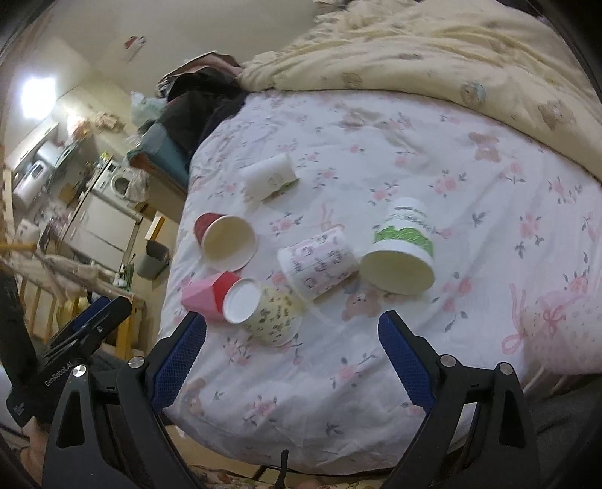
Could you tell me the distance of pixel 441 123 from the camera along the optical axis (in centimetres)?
27.0

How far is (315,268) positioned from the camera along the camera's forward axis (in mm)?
232

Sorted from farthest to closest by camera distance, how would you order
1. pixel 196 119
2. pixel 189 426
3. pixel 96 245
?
pixel 96 245 → pixel 196 119 → pixel 189 426

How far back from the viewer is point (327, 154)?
0.39m

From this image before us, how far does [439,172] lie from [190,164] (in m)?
0.69

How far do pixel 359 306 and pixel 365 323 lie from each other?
2.1 centimetres

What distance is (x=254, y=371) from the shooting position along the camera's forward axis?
0.26m

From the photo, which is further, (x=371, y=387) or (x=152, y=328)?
(x=152, y=328)

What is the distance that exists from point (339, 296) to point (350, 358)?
73mm

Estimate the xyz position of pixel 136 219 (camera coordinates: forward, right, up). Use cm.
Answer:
(240.8, -194.9, 38.2)

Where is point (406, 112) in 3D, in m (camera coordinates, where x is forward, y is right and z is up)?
(0.317, 0.202, 0.242)

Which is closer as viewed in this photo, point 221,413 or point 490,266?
point 490,266

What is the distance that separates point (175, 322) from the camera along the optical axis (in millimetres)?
348

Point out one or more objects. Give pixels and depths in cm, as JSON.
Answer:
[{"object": "green-print cup", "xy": [401, 246], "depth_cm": 17.5}]

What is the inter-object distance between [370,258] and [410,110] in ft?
1.03

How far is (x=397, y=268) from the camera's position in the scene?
0.19 metres

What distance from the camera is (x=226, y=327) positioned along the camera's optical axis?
1.026 ft

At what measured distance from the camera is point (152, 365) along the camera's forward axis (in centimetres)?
6.8
